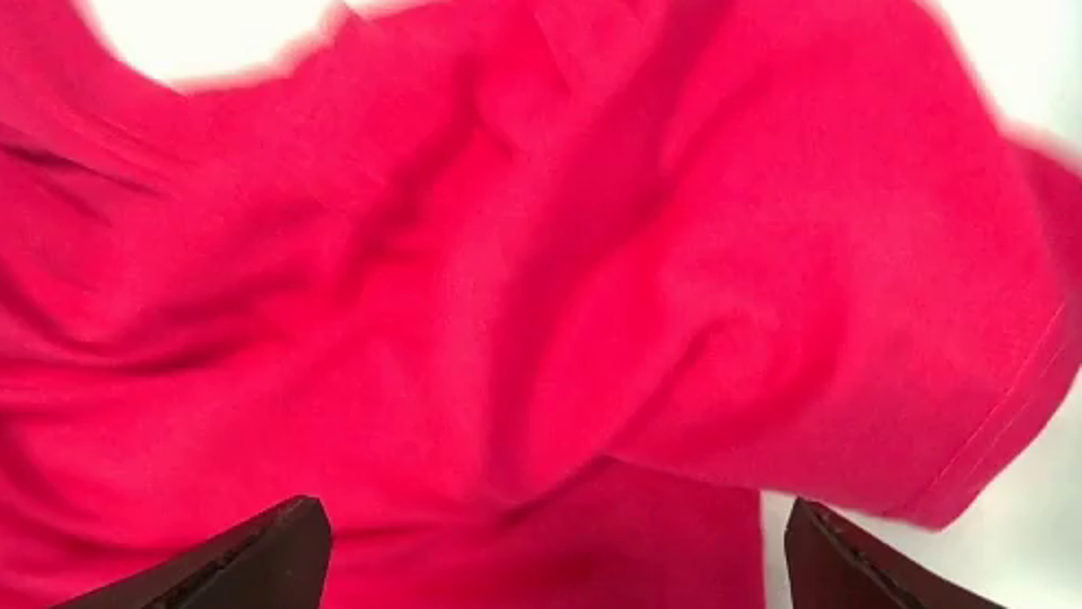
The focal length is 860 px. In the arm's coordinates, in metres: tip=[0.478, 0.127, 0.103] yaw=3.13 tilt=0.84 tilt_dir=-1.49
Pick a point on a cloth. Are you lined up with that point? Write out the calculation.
Cloth: pixel (594, 248)
Where the gripper would land if lowered straight down: (603, 468)
Offset right in the picture: about -0.003 m
Offset up in the picture: about 0.060 m
Picture right, in the arm's axes = (cos(yaw), sin(yaw)) = (cos(3.13), sin(3.13)) = (-1.000, 0.012)
Picture up, in the arm's axes = (-sin(yaw), cos(yaw)) = (-0.012, -1.000)
Move = offset right * picture right + offset up * picture up = -0.003 * (-1.000, 0.012) + 0.060 * (-0.012, -1.000) = (0.002, -0.060) m
Target = tip + move = (0.478, 0.127) + (0.002, -0.060) = (0.480, 0.067) m
Distance to move = sqrt(0.002^2 + (-0.060)^2) = 0.060 m
Lined up (within 0.02 m)? 0.060 >= 0.02, so no
